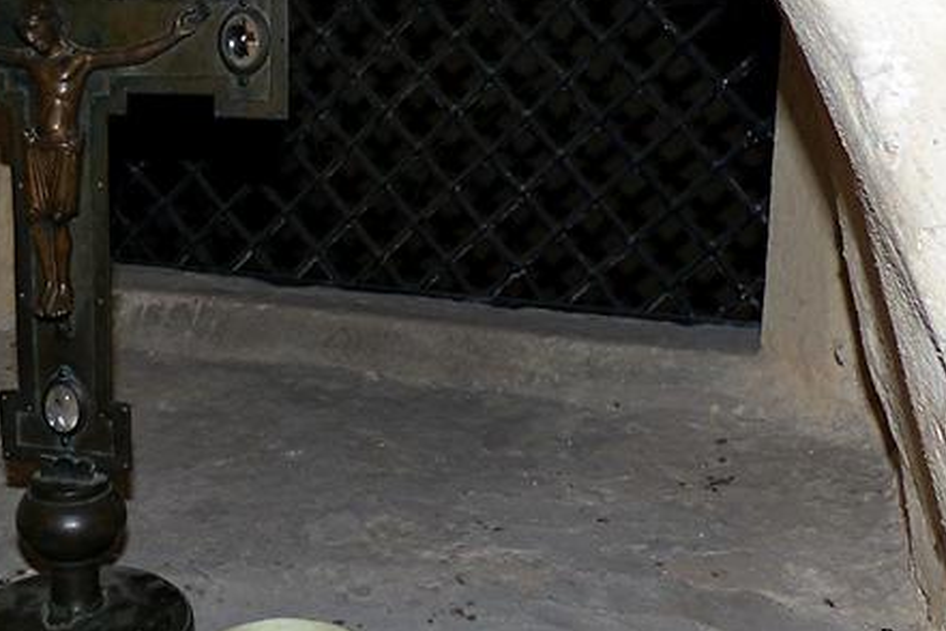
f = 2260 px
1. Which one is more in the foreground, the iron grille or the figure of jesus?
the figure of jesus
